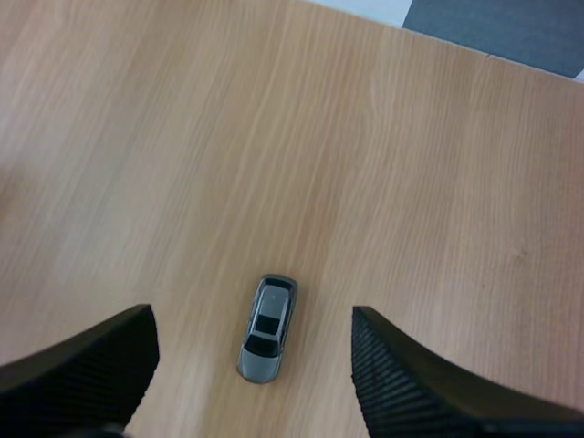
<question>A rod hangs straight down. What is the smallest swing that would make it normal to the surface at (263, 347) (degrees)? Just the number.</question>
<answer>18</answer>
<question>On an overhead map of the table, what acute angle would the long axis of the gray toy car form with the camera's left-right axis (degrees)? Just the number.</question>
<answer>76</answer>
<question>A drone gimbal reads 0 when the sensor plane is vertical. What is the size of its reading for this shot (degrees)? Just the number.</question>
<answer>77</answer>
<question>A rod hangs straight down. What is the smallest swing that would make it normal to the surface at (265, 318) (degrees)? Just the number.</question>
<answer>6</answer>
